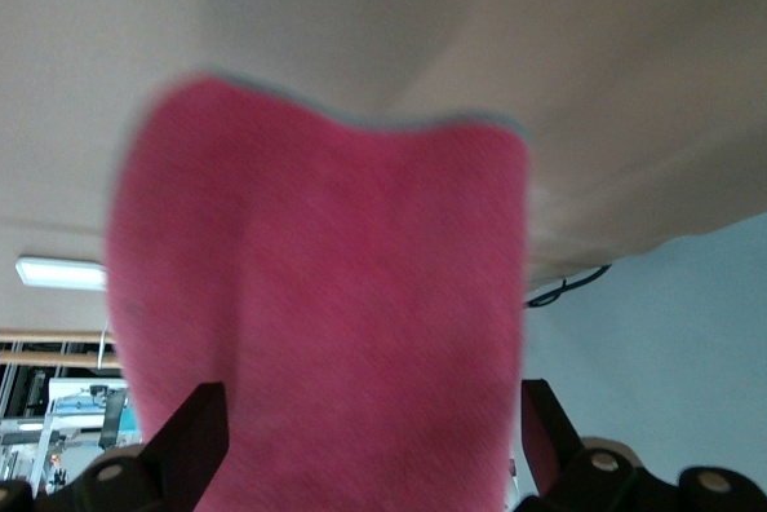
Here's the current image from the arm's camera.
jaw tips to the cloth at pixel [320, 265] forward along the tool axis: 14 millimeters
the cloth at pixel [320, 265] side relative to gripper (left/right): left
